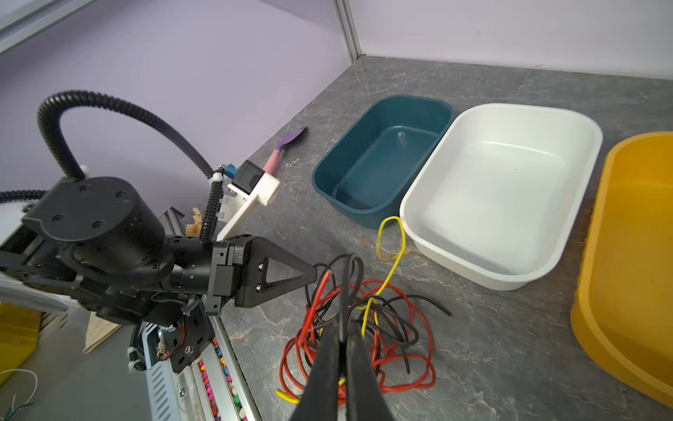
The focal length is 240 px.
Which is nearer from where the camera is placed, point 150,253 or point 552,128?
point 150,253

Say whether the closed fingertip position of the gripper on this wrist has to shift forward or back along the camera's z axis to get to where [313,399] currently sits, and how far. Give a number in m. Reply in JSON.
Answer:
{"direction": "back", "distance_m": 0.034}

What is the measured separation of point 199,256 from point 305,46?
2.179ft

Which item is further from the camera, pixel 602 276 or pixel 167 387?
pixel 167 387

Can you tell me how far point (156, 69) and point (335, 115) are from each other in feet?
1.325

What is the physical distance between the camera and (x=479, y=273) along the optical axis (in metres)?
0.234

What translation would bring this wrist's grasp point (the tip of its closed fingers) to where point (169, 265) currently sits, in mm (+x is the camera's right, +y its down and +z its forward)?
(-162, 6, 130)

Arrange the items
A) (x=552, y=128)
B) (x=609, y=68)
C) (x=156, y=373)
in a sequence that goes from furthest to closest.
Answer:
(x=609, y=68) > (x=156, y=373) > (x=552, y=128)

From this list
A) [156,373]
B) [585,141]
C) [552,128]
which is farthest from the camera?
[156,373]

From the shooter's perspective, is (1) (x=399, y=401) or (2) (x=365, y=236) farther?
(2) (x=365, y=236)

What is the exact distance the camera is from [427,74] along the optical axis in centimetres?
57.5

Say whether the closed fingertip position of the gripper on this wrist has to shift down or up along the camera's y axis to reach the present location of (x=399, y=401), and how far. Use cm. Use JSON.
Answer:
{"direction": "down", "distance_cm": 14.9}

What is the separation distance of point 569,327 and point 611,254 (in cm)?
9.1

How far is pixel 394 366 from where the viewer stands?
270 millimetres

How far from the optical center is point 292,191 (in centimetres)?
50.9

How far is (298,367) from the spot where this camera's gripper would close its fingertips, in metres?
0.267

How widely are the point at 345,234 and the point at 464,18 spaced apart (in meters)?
0.519

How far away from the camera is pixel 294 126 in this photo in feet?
2.180

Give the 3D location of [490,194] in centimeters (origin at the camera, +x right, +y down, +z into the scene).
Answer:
(21.6, -1.0, 34.1)

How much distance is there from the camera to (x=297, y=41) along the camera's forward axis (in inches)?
26.54

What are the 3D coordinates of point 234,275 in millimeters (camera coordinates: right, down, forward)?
(-104, 67, 231)

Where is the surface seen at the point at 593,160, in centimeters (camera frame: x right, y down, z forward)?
(27.4, -4.2, 25.4)

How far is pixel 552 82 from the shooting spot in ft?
1.386

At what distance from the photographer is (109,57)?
457mm

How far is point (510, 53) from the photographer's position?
49.8 cm

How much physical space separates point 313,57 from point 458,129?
21.36 inches

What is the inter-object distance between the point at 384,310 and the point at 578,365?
182 mm
